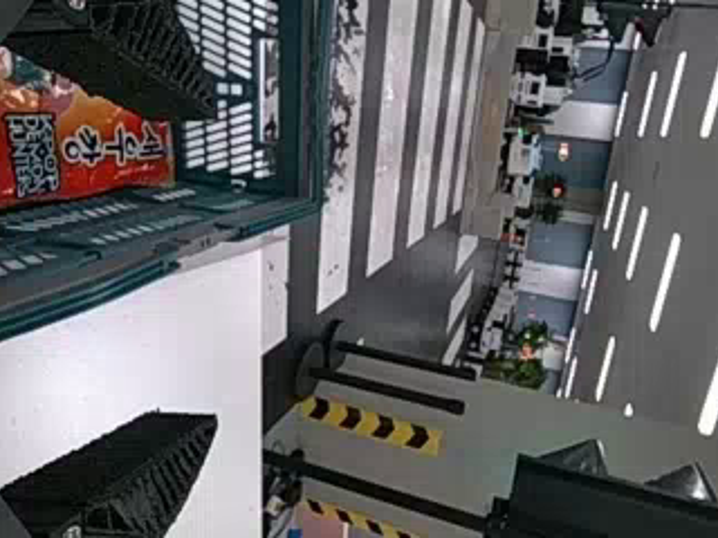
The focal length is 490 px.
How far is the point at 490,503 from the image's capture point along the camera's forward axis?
2.44 m

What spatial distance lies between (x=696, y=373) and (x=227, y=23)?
5.04m

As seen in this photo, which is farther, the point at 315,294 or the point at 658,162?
the point at 658,162

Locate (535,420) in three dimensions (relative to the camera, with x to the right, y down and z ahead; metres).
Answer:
(1.018, 0.876, 2.727)

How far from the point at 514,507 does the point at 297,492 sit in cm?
148.3

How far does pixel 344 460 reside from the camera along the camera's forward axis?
2719 mm

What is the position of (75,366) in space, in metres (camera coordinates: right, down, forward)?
(-0.246, 0.085, 0.445)

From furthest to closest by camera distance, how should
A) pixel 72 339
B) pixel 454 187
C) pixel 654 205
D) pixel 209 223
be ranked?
pixel 654 205 > pixel 454 187 > pixel 72 339 > pixel 209 223

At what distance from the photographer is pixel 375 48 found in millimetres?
2770

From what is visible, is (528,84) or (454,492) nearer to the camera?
(454,492)

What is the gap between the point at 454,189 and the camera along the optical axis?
18.605ft

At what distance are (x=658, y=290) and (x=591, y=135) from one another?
7382 mm

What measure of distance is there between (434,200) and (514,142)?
451.5cm

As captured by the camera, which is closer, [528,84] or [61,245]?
[61,245]

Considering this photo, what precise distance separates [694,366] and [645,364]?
180.4 cm

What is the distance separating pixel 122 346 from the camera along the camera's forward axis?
48.8 cm

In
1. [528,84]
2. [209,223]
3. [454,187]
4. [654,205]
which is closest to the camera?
[209,223]

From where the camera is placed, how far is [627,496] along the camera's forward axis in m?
1.52

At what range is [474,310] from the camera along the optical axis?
10.10m

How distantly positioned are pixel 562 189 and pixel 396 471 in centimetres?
1151.8

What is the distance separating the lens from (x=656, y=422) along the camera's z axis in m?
2.72

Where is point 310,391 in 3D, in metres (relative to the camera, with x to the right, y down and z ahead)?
(-0.262, 0.683, 2.754)

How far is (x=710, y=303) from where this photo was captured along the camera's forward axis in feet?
13.65
